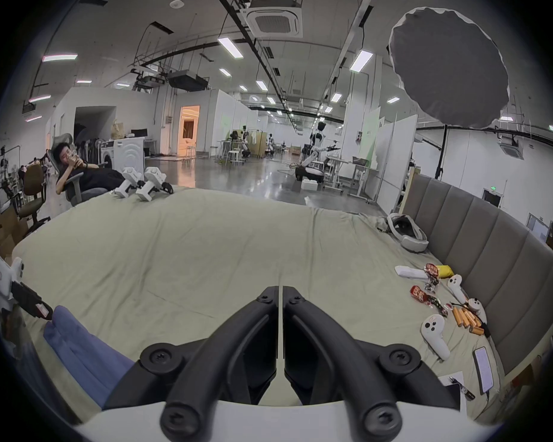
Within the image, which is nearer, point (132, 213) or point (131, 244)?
point (131, 244)

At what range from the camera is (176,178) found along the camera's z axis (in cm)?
341.6

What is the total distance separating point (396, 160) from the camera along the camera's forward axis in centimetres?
233.1

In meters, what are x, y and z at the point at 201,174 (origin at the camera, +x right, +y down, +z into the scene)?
(-1.884, -1.160, 3.908)

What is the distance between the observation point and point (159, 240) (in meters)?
0.473

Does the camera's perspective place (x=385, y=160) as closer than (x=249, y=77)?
Yes

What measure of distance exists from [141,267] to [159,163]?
239.55 inches

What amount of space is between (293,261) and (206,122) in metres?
7.387

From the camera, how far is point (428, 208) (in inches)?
26.05

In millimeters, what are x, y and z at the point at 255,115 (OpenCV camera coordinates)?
(-898, -4466, 6304)

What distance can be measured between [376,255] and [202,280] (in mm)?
596

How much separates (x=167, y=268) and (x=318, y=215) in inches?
27.87

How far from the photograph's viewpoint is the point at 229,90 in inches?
231.82

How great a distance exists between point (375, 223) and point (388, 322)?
663mm

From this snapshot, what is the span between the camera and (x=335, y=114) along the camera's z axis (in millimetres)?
5961

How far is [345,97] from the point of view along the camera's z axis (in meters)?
5.181

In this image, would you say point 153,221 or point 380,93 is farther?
point 380,93

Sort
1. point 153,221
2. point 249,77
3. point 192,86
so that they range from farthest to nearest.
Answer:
point 249,77 → point 192,86 → point 153,221

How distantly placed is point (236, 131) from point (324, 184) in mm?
4102

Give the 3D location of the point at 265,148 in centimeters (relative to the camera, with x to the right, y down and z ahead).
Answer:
(-45.9, -292.9, 650.0)

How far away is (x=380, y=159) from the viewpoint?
3076mm

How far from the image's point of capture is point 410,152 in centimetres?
186.1

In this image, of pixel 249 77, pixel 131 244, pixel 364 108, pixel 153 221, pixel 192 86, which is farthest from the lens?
pixel 249 77
